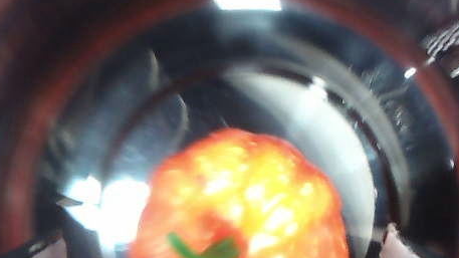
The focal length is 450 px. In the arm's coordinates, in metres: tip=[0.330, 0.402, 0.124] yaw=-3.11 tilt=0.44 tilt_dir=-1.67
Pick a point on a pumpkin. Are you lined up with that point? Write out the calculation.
Pumpkin: at (242, 247)
Spot straight below the gripper: (223, 239)
Gap right in the image: about 0.006 m
Gap up in the image: about -0.002 m
Image right, in the arm's axes = (cos(yaw), sin(yaw)) = (cos(-3.11), sin(-3.11)) = (-1.000, -0.032)
Image up, in the arm's axes = (-sin(yaw), cos(yaw)) = (0.032, -1.000)
Move = gap right * image right + gap up * image up = 0.006 * (-1.000, -0.032) + (-0.002) * (0.032, -1.000) = (-0.006, 0.002) m
New position = tip + move = (0.330, 0.402) + (-0.006, 0.002) = (0.324, 0.404) m
Distance to move = sqrt((-0.006)^2 + 0.002^2) = 0.006 m
Lined up (within 0.02 m)? 0.006 < 0.02, so yes
